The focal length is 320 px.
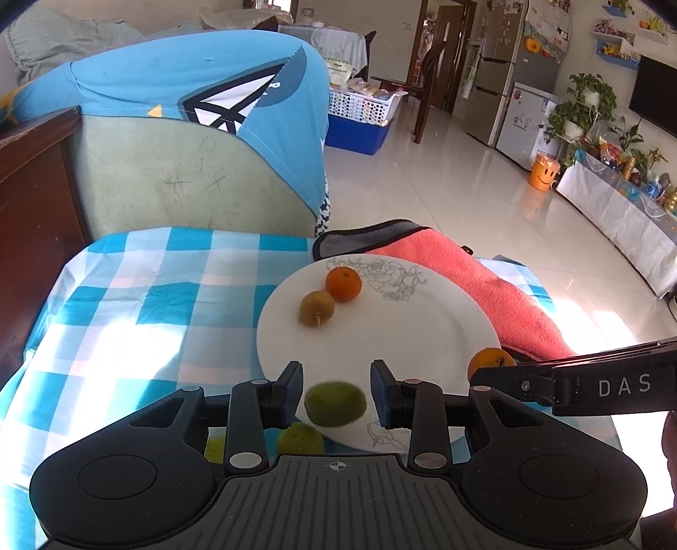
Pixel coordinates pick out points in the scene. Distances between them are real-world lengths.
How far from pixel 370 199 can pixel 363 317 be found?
1025 mm

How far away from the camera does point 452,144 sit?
227.5 centimetres

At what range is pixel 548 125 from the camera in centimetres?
184.9

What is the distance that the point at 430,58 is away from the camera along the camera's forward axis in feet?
5.505

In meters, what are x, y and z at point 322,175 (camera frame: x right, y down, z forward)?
(-0.020, -0.134, 0.347)

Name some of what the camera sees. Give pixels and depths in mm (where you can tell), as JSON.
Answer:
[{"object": "green fruit", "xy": [335, 403]}, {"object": "white plate", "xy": [394, 334], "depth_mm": 264}, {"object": "coral towel", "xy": [487, 287], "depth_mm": 295}, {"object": "orange", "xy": [491, 360], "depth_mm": 169}, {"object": "brownish fruit", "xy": [317, 308], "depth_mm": 249}]

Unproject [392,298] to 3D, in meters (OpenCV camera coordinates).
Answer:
(0.049, 0.006, 0.295)

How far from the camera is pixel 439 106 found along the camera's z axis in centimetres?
372.5

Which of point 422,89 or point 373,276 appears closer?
point 373,276

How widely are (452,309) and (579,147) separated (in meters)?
2.423

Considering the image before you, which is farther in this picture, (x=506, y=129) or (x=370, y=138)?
(x=506, y=129)

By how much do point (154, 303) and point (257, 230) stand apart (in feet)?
0.504

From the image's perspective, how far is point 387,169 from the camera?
4.933ft

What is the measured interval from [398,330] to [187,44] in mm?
349

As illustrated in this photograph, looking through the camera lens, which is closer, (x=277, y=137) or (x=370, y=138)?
(x=277, y=137)

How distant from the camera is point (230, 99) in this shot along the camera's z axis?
25.7 cm

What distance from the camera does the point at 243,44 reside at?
8.94 inches

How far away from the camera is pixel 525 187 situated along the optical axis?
6.012 feet
